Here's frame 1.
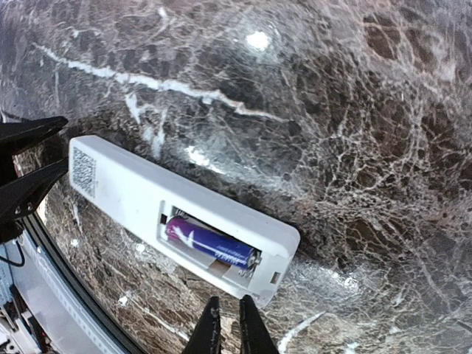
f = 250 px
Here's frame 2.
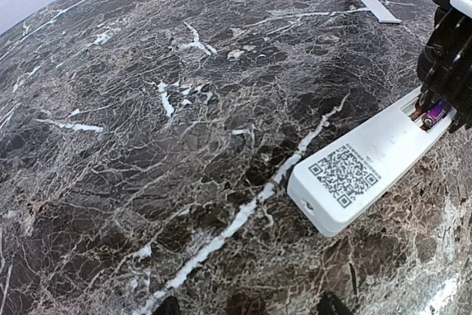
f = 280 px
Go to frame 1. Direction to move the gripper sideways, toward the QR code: left.
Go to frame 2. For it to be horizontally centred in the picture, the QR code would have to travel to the left.
